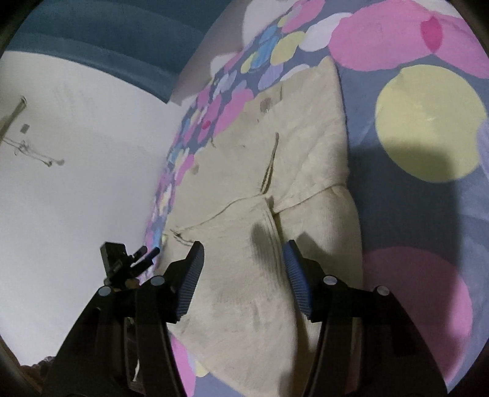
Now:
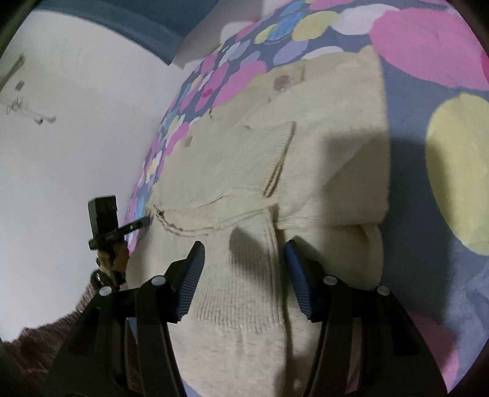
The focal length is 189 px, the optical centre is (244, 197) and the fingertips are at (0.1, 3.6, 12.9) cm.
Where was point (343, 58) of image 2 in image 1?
[308, 73]
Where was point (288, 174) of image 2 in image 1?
[277, 172]
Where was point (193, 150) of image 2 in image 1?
[201, 175]
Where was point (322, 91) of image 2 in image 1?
[296, 106]
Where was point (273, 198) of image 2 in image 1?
[268, 193]
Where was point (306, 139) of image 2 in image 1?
[287, 144]
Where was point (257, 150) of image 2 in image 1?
[252, 161]
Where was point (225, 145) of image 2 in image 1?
[227, 164]
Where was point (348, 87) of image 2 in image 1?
[313, 96]
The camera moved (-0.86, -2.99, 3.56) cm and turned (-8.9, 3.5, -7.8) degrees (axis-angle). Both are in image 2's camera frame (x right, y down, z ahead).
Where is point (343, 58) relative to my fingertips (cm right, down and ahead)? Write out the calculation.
Same point in image 1: (308, 73)
Lens distortion: too large to triangulate
Depth: about 13.4 cm
Right of the camera: about 10.2 cm
Down from the camera: about -14.3 cm
Offset = (right, down, depth) - fingertips = (10.2, -14.3, 13.4) - (0.1, 3.6, 12.9) = (10.1, -17.9, 0.5) cm
Between the fingers? no
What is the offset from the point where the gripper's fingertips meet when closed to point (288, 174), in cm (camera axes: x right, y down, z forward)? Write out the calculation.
Same point in image 1: (277, 172)
Lens distortion: small
Without the rotation = (277, 172) rotated by (8.9, -3.5, 7.8) degrees = (271, 146)
Parallax in y = 146 - 174 = -28 px
Pixels from centre = 146 - 197 = -51 px
Depth = (focal length * move down - pixels from centre * move ahead) / parallax = (189 * (-2.99) - (-51) * 3.56) / (-28) = (-565.11 - (-181.56)) / (-28) = -383.55 / (-28) = 13.7 cm
Right of the camera = (x - centre x) * depth / focal length = (288 - 244) * 13.7 / 189 = 3.2 cm
Down from the camera = (y - centre y) * depth / focal length = (174 - 197) * 13.7 / 189 = -1.7 cm
Offset = (right, down, depth) - fingertips = (3.2, -1.7, 13.7) - (0.1, 3.6, 12.9) = (3.1, -5.3, 0.8) cm
Between the fingers? no
